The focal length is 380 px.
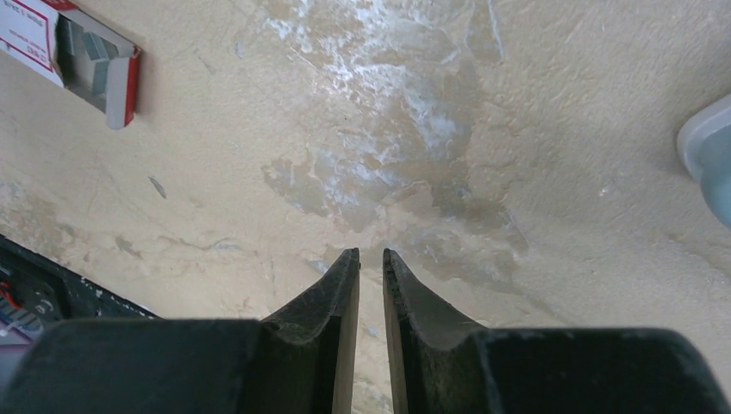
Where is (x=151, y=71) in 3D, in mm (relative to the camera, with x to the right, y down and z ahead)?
(-104, -66, 174)

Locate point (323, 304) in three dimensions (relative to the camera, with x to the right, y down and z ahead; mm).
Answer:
(-12, 22, 89)

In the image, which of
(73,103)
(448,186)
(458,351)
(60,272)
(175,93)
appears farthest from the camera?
(60,272)

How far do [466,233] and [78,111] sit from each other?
219 mm

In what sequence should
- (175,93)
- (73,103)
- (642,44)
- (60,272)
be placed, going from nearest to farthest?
(642,44), (175,93), (73,103), (60,272)

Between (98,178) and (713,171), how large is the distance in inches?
11.54

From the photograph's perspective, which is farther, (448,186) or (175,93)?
(175,93)

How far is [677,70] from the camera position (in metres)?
0.110

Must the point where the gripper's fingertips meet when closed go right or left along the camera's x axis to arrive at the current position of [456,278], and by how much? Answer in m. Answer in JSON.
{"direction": "right", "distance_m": 0.042}

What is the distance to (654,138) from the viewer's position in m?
0.121

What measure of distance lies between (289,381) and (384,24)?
4.77 inches

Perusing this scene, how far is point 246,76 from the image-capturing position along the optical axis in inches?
6.26

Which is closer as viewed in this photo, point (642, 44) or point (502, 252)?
point (642, 44)

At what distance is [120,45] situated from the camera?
0.166 meters

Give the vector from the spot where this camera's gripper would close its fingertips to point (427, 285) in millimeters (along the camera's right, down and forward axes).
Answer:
(30, 11, 39)

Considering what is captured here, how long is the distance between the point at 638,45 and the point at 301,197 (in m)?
0.143

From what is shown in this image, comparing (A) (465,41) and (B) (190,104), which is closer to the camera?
(A) (465,41)

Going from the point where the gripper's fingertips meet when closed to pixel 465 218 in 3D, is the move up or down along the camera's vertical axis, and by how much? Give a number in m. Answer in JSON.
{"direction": "up", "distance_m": 0.023}

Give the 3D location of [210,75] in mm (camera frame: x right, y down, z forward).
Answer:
(-72, -60, 165)

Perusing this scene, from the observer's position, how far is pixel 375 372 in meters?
0.243

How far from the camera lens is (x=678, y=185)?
12.6 cm

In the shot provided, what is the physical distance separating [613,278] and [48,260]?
409 millimetres

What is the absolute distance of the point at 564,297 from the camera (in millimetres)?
165

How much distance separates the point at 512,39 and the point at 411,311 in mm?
93

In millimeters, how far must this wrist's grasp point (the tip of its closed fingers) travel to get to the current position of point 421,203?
41

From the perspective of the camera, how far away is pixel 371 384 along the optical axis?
0.826ft

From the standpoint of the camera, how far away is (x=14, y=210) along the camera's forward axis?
0.290 meters
